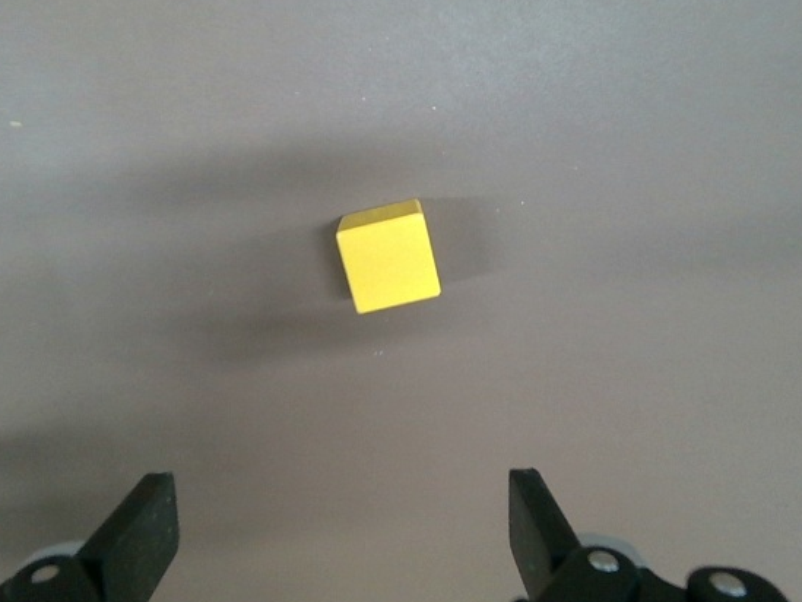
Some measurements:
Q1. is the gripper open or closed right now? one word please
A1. open

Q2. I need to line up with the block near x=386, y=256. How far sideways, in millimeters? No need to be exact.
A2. right by 16

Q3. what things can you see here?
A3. there's a yellow cube on a grey surface and two black gripper fingers.

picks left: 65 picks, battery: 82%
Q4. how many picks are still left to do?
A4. there are 65 picks left.

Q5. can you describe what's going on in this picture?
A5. a yellow cube sits by itself on a plain grey surface, with soft shadows around it. two black gripper fingers poke in from the bottom corners, spread apart and not touching anything.

